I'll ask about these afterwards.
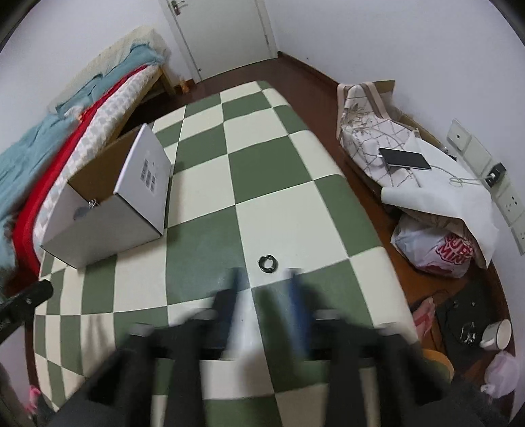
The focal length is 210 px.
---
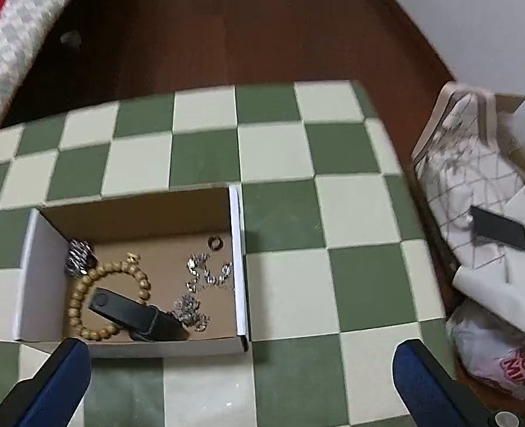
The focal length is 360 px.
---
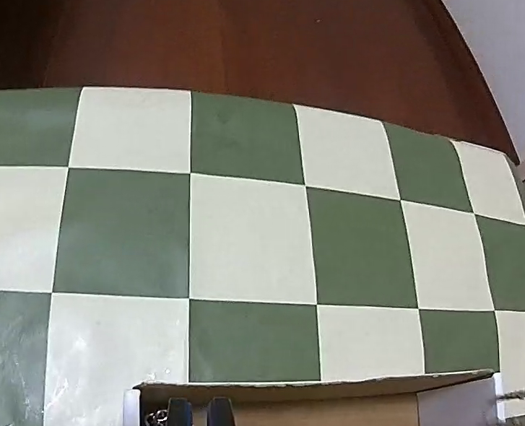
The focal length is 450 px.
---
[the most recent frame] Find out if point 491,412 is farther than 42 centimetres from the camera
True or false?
False
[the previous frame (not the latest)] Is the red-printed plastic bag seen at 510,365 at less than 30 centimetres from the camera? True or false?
False
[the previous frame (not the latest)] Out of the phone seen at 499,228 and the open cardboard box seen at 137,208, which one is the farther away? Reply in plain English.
The phone, I'd say.
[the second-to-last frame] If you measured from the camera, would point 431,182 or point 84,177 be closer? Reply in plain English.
It looks like point 84,177 is nearer.
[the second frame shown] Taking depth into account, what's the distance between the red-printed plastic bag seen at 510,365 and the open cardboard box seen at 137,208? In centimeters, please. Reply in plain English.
It comes to 67.1 centimetres.
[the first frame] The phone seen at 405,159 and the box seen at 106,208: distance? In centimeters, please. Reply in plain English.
Close to 62.1 centimetres.
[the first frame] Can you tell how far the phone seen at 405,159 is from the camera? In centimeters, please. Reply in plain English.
The camera is 45.6 centimetres from the phone seen at 405,159.
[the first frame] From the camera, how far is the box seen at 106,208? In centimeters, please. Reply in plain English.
13.9 centimetres, roughly.
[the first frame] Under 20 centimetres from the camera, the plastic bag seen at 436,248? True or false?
False
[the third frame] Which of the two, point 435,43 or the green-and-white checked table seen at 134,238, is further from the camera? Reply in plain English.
Point 435,43 is the more distant one.
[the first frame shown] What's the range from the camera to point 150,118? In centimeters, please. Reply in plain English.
I'd say 158.7 centimetres.
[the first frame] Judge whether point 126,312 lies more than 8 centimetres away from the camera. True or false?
True
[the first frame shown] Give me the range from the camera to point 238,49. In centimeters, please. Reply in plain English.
I'd say 163.7 centimetres.
